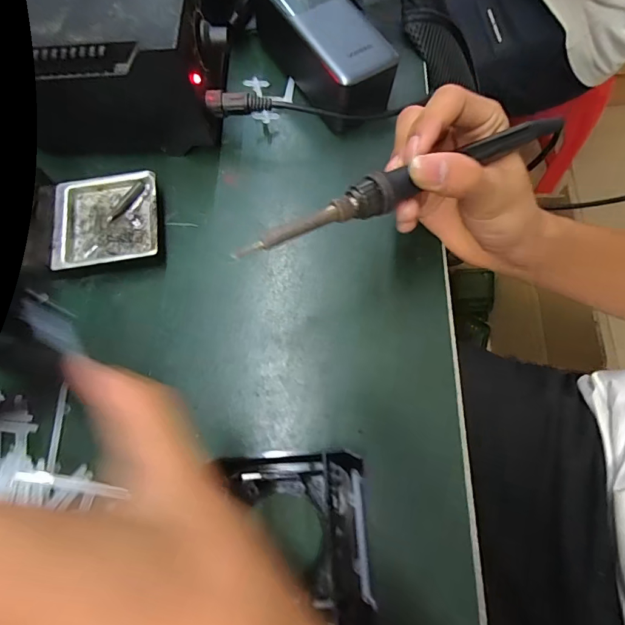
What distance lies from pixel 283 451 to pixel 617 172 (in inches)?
59.39

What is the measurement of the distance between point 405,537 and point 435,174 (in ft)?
0.670

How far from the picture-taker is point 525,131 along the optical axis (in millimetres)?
245

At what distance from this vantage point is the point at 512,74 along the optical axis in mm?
571

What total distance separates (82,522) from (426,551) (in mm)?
200

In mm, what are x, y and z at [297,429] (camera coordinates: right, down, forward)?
(-10, 73, 259)

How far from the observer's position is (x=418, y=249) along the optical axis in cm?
29.6

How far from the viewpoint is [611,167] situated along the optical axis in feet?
4.207

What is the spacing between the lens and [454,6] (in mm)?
599

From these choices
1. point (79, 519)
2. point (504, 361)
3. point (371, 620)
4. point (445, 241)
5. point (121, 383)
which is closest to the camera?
point (79, 519)

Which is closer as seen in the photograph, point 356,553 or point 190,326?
point 356,553

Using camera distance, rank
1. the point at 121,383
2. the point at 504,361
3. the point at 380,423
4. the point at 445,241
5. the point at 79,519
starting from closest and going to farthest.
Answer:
the point at 79,519
the point at 121,383
the point at 380,423
the point at 445,241
the point at 504,361

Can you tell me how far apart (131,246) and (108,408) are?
17.3cm

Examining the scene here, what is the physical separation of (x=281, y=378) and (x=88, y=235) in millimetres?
172

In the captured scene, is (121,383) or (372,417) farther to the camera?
(372,417)

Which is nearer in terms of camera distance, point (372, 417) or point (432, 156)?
point (432, 156)

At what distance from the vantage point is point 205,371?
272mm

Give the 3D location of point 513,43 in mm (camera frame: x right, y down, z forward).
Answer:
(259, -346, 532)

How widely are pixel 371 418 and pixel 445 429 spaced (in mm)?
47

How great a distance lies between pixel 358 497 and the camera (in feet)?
0.789

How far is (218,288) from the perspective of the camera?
0.291 metres

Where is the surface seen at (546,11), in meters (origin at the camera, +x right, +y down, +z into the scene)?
(0.297, -0.383, 0.526)

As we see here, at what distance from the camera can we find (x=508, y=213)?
244mm
